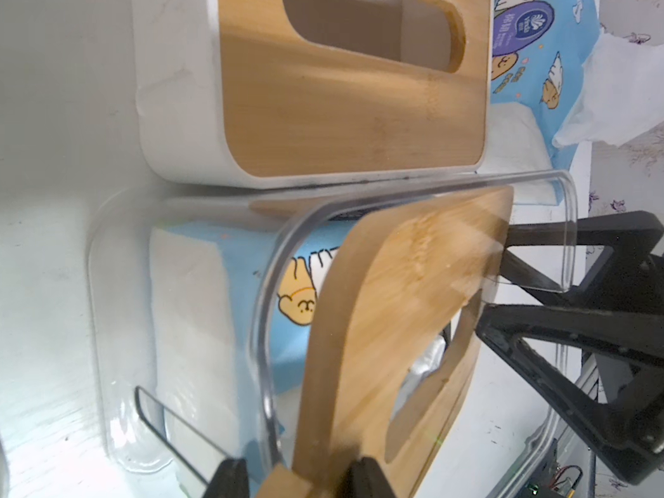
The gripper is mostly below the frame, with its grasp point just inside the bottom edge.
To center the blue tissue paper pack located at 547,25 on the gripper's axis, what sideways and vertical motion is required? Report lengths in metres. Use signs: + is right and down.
(0.168, -0.076)

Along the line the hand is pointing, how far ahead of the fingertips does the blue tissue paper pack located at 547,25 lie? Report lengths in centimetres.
25.7

